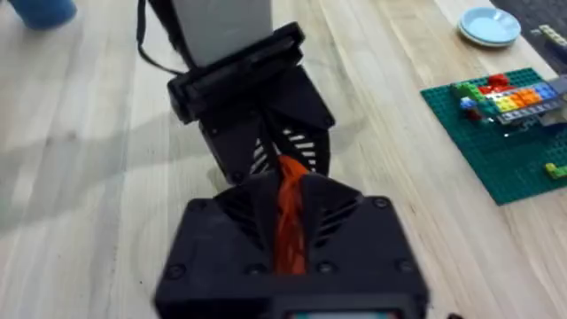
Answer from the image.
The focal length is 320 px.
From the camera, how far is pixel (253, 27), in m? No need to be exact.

It's 0.20 meters away.

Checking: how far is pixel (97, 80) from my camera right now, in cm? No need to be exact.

It's roughly 42 centimeters from the lens.

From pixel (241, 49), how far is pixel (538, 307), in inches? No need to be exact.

12 inches

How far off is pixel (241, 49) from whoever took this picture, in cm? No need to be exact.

It's about 21 centimeters away.

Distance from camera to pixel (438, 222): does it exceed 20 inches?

nope

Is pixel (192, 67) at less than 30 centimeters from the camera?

yep

